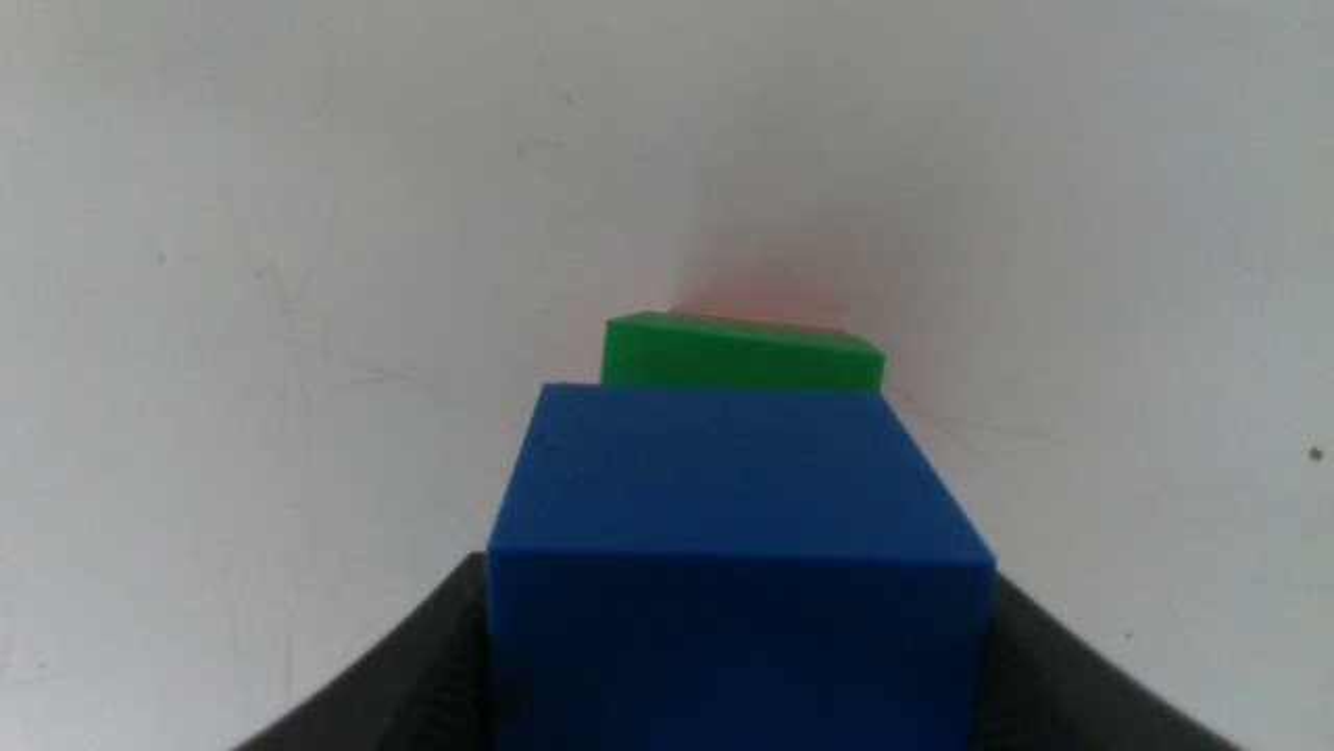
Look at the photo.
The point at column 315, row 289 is 0 inches above the table.
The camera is 10 inches above the table.
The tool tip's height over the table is 6 inches.
